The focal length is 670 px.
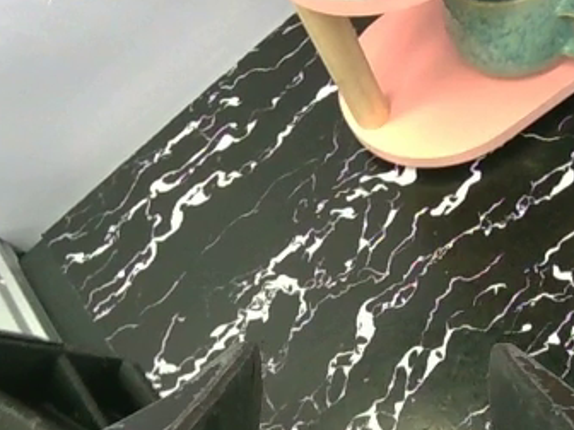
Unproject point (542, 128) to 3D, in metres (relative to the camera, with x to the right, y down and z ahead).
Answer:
(0.207, -0.071, 0.528)

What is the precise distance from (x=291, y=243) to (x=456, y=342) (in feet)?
0.558

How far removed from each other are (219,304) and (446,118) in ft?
0.798

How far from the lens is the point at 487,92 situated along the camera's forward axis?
1.736 feet

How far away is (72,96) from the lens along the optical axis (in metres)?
0.684

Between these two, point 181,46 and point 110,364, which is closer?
point 110,364

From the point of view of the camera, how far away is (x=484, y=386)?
44.8cm

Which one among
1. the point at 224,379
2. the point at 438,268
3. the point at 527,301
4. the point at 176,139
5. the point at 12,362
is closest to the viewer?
the point at 224,379

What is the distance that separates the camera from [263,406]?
51.1 centimetres

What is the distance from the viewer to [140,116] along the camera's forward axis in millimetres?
733

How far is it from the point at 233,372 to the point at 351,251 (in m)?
0.426

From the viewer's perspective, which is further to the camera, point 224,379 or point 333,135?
point 333,135

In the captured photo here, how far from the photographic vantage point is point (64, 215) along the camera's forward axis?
699 mm

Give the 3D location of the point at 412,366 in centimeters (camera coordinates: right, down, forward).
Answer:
(9.2, 11.1, 47.8)

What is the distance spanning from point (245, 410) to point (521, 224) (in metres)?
0.410

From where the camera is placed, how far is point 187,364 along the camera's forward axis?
1.830ft

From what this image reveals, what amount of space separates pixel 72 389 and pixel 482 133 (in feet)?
1.314

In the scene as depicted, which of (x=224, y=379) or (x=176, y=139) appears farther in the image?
(x=176, y=139)

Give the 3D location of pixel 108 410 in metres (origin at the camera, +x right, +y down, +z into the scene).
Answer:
(-0.055, 0.061, 0.211)

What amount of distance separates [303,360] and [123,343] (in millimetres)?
172

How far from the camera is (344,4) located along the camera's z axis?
40.7 cm

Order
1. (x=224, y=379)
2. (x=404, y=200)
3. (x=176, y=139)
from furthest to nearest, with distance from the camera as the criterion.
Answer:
(x=176, y=139), (x=404, y=200), (x=224, y=379)

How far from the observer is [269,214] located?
1.964 feet
